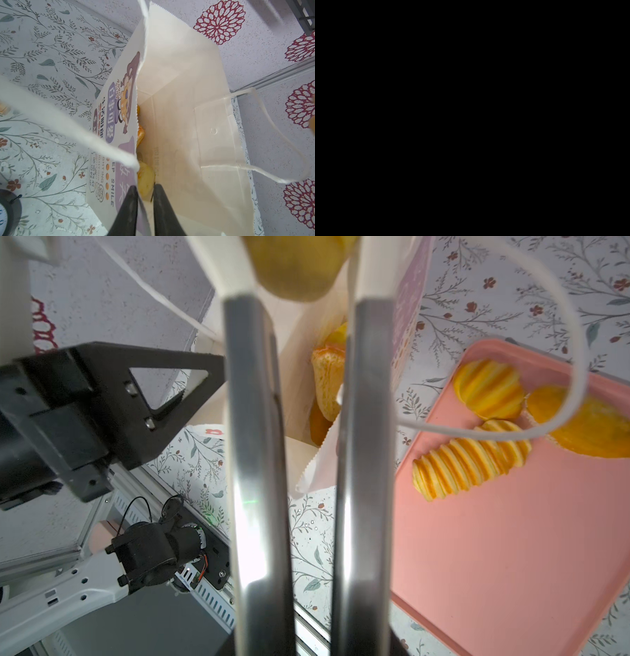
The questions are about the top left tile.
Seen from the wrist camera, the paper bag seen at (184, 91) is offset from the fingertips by 6.5 centimetres right.
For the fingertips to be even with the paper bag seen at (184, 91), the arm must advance 15.4 centimetres.
